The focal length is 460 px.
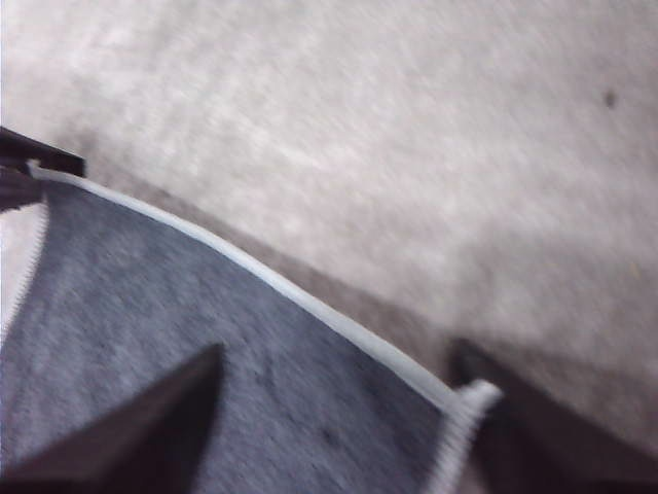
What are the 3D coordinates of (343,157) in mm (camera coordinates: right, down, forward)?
(2, -31, 167)

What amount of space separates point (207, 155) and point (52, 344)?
12.7 centimetres

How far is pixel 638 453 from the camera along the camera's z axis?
73mm

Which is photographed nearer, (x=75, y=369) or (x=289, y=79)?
(x=289, y=79)

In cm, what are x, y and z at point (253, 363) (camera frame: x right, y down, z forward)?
(-3.0, 4.2, 16.4)

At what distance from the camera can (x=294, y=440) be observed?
0.147 meters

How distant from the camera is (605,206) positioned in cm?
11.7

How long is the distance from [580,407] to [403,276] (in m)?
0.056

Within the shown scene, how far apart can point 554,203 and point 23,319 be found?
0.900 ft

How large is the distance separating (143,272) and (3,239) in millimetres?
157

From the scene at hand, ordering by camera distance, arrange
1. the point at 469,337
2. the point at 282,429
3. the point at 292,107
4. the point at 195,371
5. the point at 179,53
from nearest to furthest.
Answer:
1. the point at 195,371
2. the point at 469,337
3. the point at 282,429
4. the point at 292,107
5. the point at 179,53

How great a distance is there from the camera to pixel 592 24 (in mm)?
130

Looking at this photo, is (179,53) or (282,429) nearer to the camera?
(282,429)

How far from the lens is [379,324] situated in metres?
0.142

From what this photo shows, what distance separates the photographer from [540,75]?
0.442 feet

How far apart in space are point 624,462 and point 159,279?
0.182m

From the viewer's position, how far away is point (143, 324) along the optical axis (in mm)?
203

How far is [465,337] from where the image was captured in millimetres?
127

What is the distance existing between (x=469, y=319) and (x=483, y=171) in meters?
0.043

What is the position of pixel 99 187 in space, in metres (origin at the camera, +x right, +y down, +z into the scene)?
(-0.125, -0.030, 0.244)

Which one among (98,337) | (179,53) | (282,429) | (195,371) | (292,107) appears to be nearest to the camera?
(195,371)

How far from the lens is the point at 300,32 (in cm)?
19.7

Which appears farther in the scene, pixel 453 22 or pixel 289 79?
pixel 289 79
